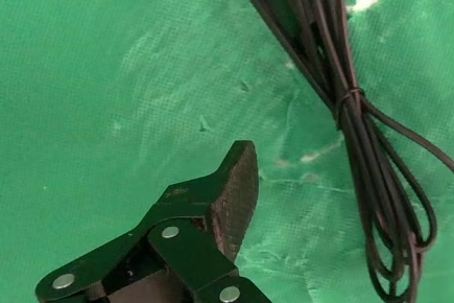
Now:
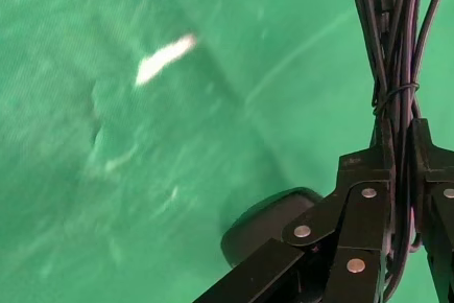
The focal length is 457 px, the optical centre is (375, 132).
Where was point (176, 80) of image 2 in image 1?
[425, 6]
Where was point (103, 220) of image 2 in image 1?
[300, 252]
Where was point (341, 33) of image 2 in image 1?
out of view
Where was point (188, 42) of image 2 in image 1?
out of view
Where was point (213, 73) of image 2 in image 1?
out of view
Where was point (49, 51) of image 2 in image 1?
out of view
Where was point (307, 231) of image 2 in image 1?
on the gripper
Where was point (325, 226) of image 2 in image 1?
on the gripper
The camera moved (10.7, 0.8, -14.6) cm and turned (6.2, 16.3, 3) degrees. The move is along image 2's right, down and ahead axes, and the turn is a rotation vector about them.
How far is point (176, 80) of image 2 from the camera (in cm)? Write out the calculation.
Same point in image 1: (425, 6)
Lens distortion: small
With the camera's turn undone = (425, 6) rotated by (-6.2, -16.3, -3) degrees = (289, 58)
Shift in x = 289 - 176 = 113 px
Pixels from centre = 289 - 375 = -86 px
Depth = (focal length * move right - pixels from centre * move ahead) / shift = (457 * 10.7 - (-86) * (-14.6)) / 113 = (4889.9 - 1255.6) / 113 = 3634.3 / 113 = 32.2 cm
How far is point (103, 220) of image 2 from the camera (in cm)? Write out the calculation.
Same point in image 1: (300, 252)
Lens distortion: small
With the camera's turn undone = (300, 252) rotated by (-6.2, -16.3, -3) degrees = (159, 329)
Shift in y = 329 - 220 = 109 px
Pixels from centre = 329 - 132 = 197 px
Depth = (focal length * move down - pixels from centre * move ahead) / shift = (457 * 0.8 - 197 * (-14.6)) / 109 = (365.6 - (-2876.2)) / 109 = 3241.8 / 109 = 29.7 cm
